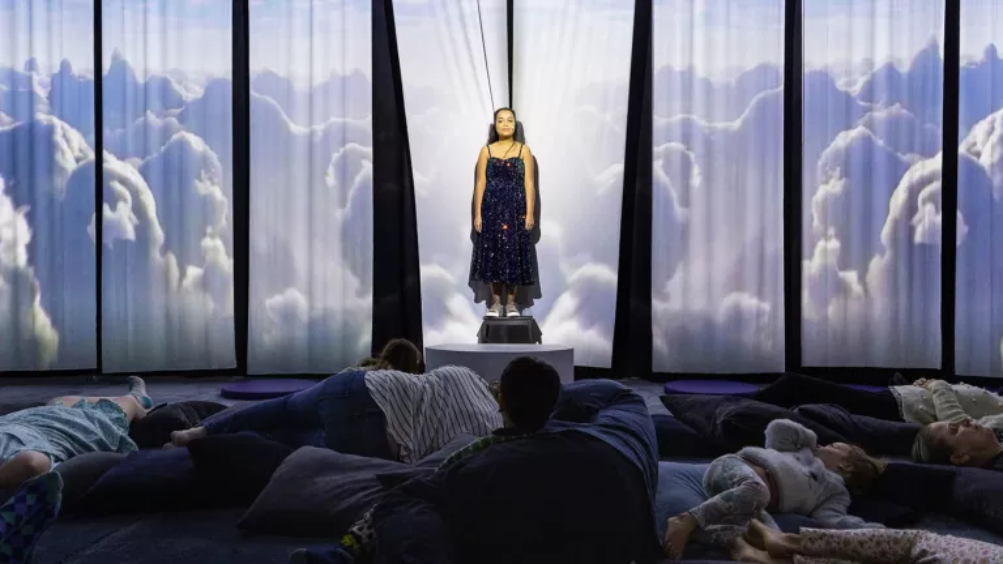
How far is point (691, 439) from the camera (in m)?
3.195
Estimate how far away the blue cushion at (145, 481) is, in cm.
242.6
